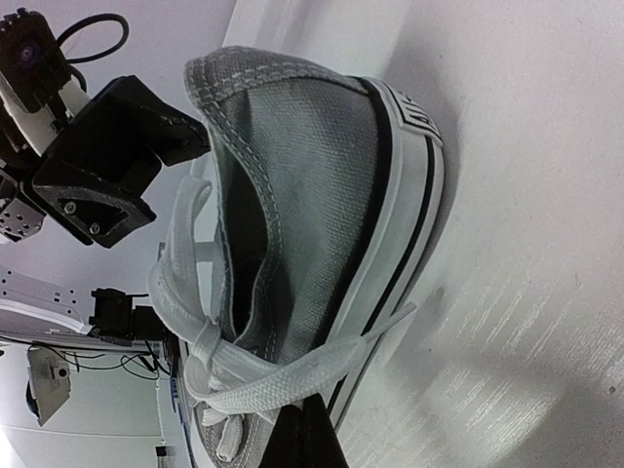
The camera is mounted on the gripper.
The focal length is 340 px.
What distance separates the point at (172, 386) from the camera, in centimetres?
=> 51.3
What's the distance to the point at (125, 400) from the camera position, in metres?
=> 1.400
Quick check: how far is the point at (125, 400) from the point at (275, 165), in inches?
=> 71.0
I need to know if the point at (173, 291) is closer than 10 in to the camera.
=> yes
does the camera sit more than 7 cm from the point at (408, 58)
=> yes
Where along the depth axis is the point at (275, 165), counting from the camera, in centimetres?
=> 9.6
